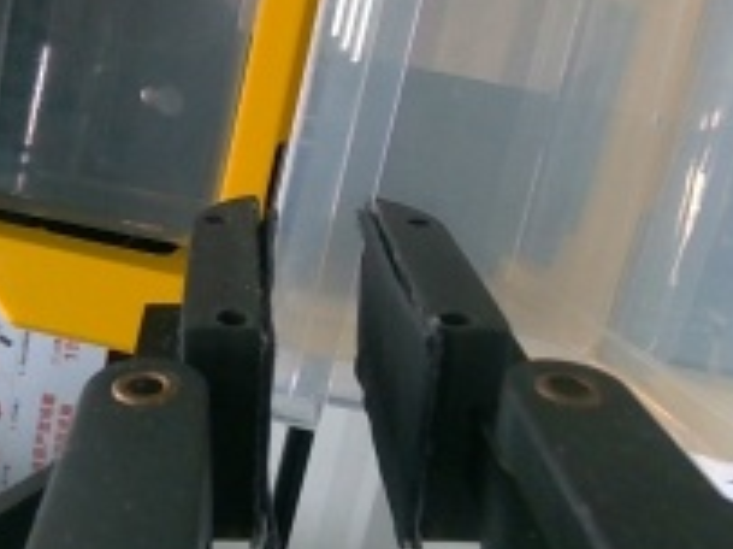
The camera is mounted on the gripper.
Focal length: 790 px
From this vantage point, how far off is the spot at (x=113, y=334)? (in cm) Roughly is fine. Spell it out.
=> twenty centimetres
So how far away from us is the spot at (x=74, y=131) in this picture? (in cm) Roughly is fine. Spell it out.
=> twenty centimetres
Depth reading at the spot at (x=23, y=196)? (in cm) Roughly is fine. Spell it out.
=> twenty-one centimetres
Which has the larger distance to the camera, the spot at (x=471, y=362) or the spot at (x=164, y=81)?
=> the spot at (x=164, y=81)
